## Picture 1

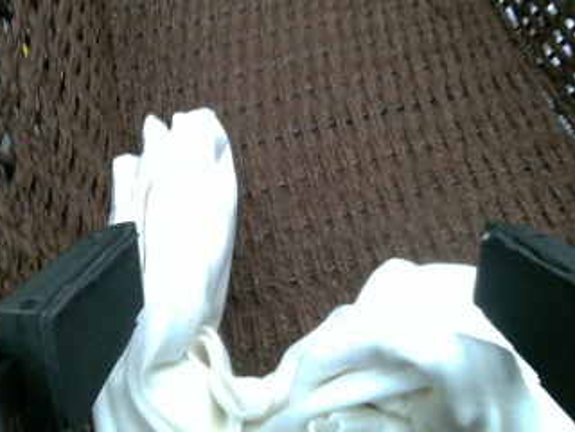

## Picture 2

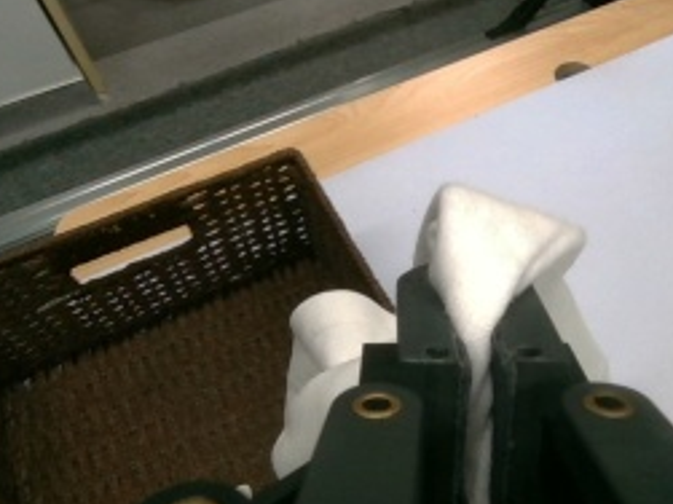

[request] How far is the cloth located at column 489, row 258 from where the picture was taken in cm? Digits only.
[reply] 10.7
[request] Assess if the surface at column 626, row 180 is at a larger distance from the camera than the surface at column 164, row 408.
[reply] Yes.
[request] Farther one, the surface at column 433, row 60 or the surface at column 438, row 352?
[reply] surface at column 433, row 60
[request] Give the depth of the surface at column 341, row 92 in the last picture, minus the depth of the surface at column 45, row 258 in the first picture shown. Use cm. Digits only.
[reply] 136.6
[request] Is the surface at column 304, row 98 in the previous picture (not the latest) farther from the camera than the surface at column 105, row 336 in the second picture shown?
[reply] No.
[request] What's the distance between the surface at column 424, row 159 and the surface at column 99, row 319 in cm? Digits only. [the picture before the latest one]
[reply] 19.5
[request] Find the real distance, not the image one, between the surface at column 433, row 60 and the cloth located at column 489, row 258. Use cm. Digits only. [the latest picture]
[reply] 152.8
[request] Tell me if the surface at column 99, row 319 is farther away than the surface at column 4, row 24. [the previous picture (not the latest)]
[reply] No.
